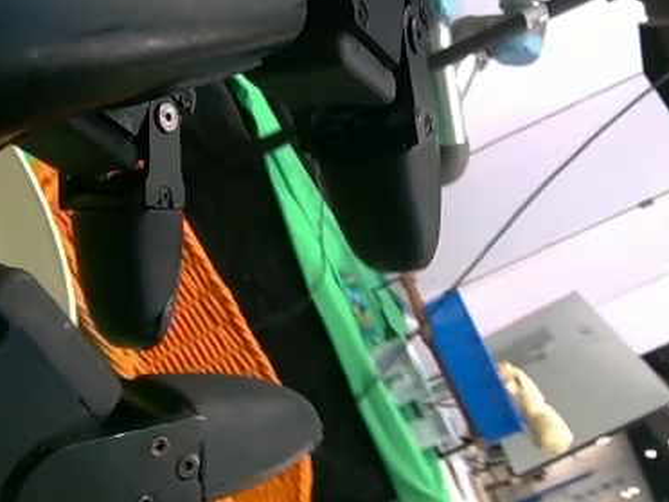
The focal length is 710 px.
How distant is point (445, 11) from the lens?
1465mm

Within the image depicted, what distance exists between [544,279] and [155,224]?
2.152m

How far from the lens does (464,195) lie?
216.5 centimetres

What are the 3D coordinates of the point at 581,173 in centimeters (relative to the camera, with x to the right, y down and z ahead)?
(74.4, -23.4, 212.4)

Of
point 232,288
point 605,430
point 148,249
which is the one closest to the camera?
point 148,249

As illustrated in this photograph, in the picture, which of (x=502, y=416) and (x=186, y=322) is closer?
(x=186, y=322)

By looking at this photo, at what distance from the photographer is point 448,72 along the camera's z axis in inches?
59.22

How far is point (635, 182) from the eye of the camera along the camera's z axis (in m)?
2.104

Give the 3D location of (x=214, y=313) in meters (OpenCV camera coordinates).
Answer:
(-0.091, 0.047, 0.534)

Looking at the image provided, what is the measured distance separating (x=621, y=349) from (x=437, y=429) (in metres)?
0.627

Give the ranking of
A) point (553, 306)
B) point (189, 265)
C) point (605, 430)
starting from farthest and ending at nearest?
point (553, 306), point (605, 430), point (189, 265)

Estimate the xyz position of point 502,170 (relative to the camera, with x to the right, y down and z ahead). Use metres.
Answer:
(0.511, -0.247, 2.149)

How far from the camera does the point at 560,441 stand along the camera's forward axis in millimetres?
1276

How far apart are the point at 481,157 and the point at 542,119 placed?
0.213 metres

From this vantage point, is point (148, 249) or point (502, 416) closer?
point (148, 249)

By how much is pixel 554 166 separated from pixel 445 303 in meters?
1.077

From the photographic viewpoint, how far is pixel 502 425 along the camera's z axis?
46.41 inches

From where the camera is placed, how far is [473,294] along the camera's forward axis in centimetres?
217.9

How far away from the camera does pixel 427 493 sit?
1121mm

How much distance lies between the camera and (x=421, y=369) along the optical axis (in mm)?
1143

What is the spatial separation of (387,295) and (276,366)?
51.3 cm

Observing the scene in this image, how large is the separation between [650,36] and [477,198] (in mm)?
2810
